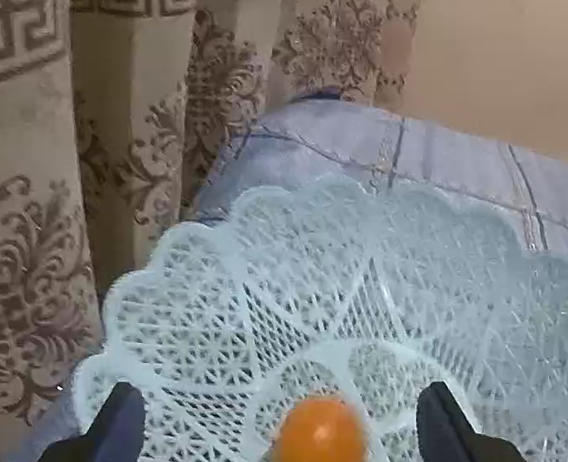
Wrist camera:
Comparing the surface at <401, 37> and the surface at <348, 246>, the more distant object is the surface at <401, 37>.
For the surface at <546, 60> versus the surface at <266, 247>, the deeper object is the surface at <546, 60>.
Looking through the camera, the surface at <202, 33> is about 0.399 m away.
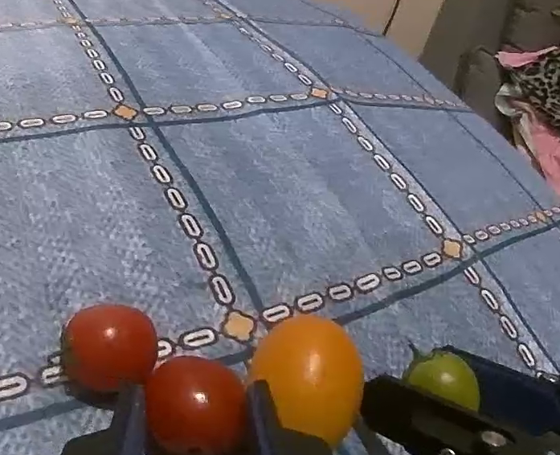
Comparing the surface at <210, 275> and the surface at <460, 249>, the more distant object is the surface at <460, 249>.
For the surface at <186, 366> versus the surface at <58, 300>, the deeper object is the surface at <58, 300>.
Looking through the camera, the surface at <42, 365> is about 0.129 m away.
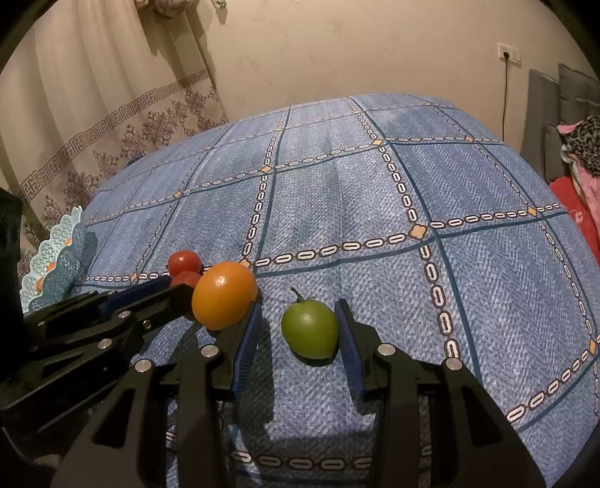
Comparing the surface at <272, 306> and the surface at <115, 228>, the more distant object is the surface at <115, 228>.
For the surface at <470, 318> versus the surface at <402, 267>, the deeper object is the surface at <402, 267>.
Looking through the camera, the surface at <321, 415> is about 0.090 m away.
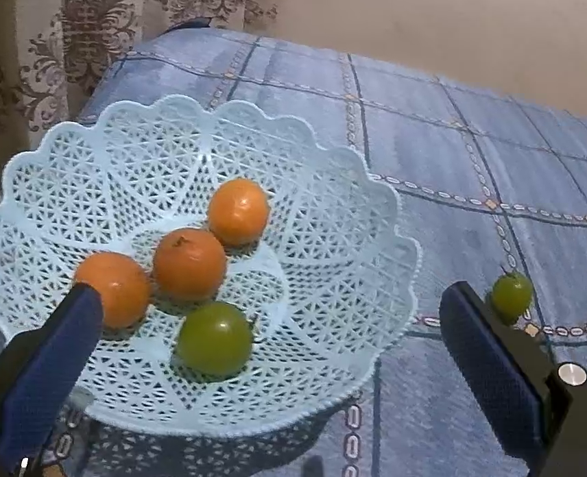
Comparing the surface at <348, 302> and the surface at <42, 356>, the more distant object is the surface at <348, 302>.
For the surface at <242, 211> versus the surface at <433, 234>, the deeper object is the surface at <433, 234>.
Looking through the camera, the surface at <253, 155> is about 0.276 m away.
